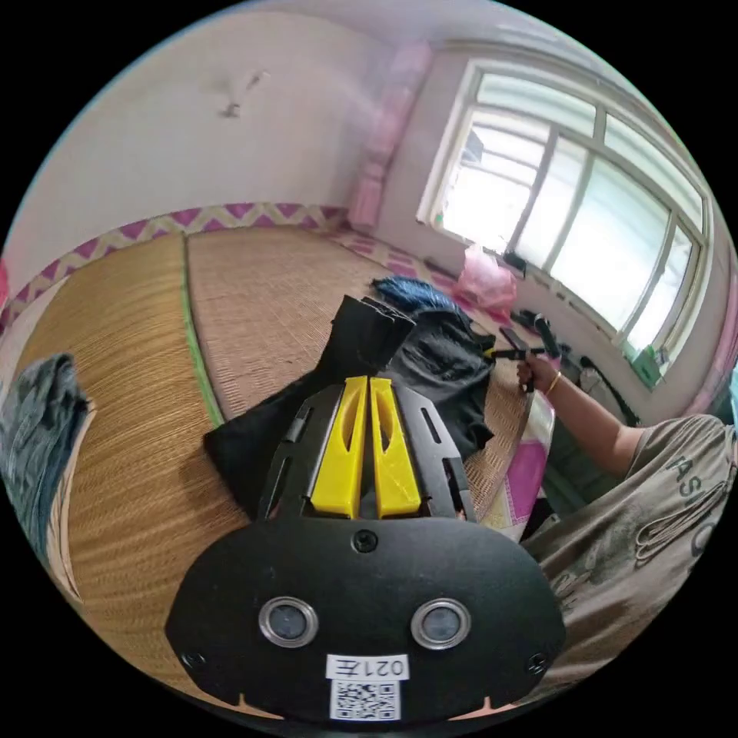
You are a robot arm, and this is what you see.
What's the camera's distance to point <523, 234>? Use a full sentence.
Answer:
In this image, the depth of point <523, 234> is roughly 126 centimetres.
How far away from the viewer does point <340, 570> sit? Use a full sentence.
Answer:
Point <340, 570> is at a depth of 4 centimetres.
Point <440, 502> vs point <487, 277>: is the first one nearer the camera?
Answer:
Yes.
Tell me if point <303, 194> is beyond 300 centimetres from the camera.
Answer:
No.
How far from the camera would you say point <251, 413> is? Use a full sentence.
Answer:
The camera sees point <251, 413> at a depth of 36 centimetres.
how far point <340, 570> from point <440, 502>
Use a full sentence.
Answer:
Point <340, 570> and point <440, 502> are 4 centimetres apart.
